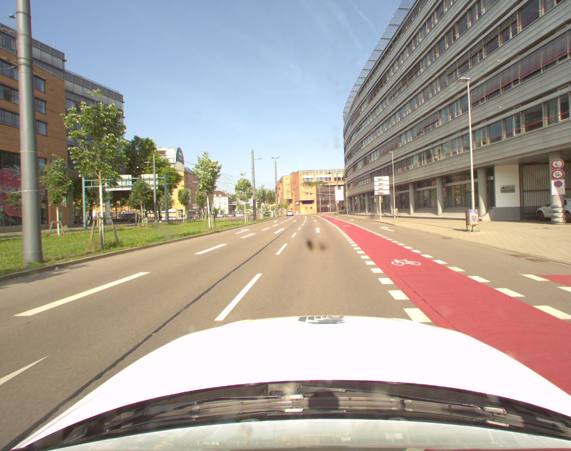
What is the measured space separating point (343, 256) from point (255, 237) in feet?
25.7

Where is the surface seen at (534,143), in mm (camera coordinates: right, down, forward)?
(15396, -4956, 15353)

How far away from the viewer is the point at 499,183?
2002cm

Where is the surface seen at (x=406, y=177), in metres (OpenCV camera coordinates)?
(14.86, -5.82, 32.44)

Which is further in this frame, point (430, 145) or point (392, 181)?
point (392, 181)

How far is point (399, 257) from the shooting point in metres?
8.36

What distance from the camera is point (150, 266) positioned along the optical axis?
8.38 meters

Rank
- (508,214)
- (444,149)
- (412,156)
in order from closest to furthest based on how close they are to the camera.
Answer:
(508,214)
(444,149)
(412,156)

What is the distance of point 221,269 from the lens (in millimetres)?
7708

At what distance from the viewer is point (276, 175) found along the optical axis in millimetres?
67279

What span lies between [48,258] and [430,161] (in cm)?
3302

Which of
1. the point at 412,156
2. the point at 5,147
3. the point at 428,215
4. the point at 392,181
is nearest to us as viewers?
the point at 428,215

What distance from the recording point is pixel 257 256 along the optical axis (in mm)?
9428

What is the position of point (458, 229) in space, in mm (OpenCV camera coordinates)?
(10487, 262, 15862)

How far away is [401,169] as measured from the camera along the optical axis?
34136 millimetres

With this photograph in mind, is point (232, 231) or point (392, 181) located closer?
point (232, 231)

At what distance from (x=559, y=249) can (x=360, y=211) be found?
4876 cm

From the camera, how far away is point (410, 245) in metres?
10.9

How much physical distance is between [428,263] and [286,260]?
158 inches

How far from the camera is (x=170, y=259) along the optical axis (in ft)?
31.0

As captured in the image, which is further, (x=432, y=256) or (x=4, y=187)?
(x=4, y=187)

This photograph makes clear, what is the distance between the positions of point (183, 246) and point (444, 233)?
43.6 feet

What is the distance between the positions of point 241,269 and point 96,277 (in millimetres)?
3214
